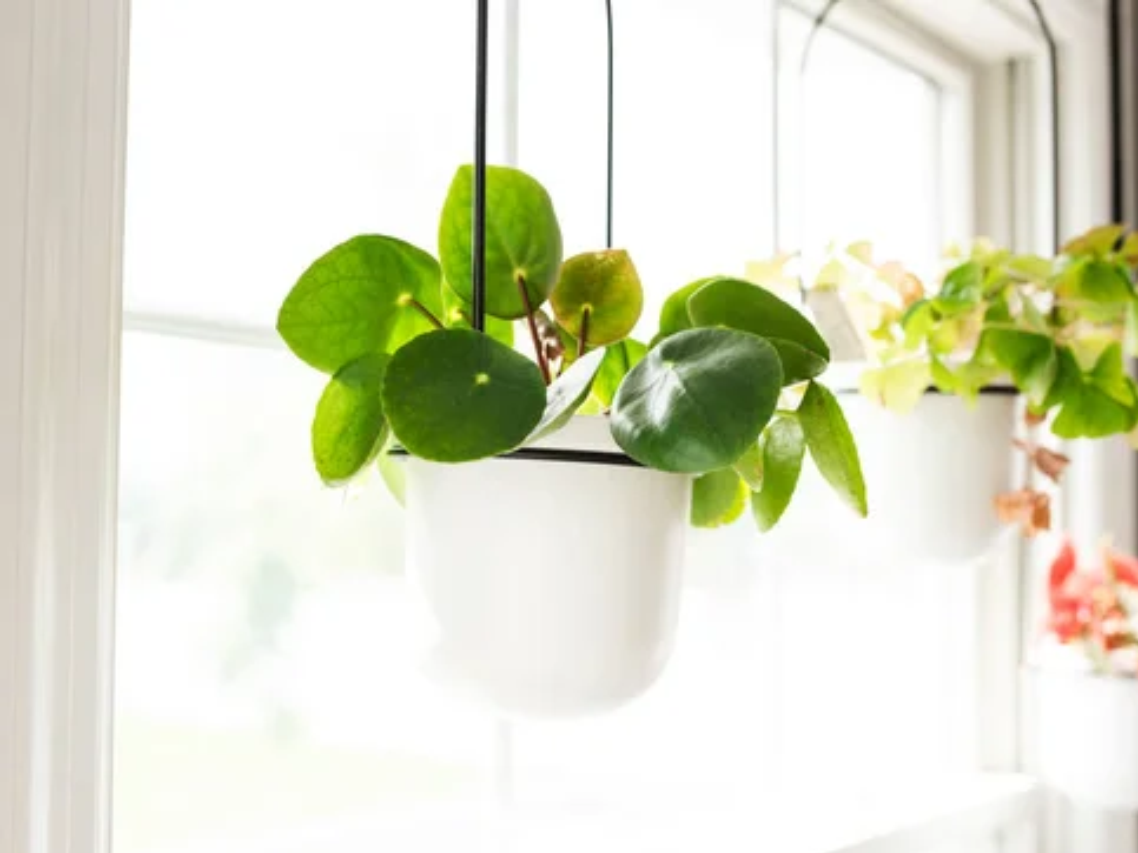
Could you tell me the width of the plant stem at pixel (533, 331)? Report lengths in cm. I'd put it at 0.4 cm.
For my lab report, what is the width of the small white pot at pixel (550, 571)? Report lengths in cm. I'd estimate 14.7 cm.
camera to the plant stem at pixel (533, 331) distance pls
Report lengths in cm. Estimated at 113.3 cm.
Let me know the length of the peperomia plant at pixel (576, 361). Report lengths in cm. Roughly 29.4 cm at its longest.
